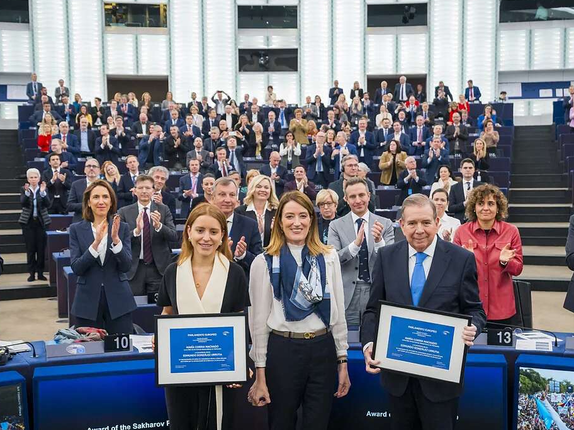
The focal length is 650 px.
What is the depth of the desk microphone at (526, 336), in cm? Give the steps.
Opposite edges: (487, 332), (557, 344)
True span parallel to the image plane ≈ 37.5 cm
Apparent span = √((557 - 487)² + (344 - 332)²) = 71 px
Depth = focal length · true span / apparent span = 650 · 37.5 / 71 = 343.3 cm
